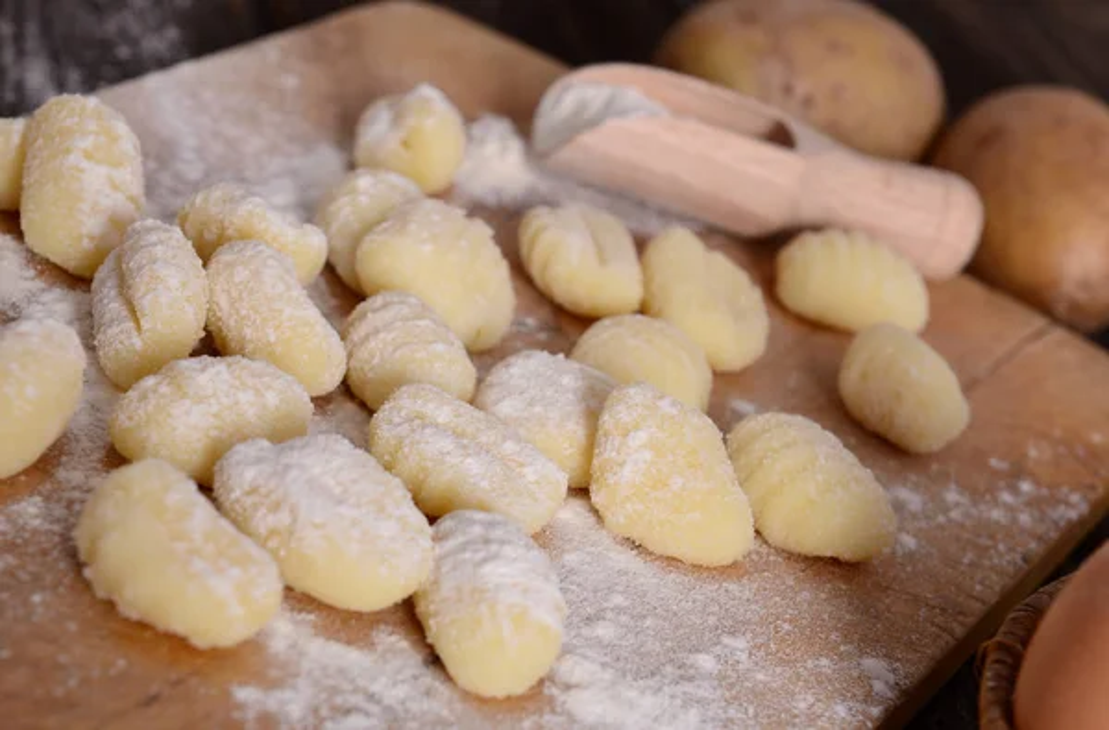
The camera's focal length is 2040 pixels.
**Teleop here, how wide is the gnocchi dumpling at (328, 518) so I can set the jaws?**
21 millimetres.

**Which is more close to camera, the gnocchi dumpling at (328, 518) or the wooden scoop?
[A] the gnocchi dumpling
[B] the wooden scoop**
[A] the gnocchi dumpling

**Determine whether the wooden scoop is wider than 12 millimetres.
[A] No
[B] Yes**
[B] Yes

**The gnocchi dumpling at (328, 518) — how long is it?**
33 millimetres.

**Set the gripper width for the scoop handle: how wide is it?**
15 millimetres.

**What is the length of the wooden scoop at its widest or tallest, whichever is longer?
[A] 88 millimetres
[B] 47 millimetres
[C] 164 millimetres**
[A] 88 millimetres

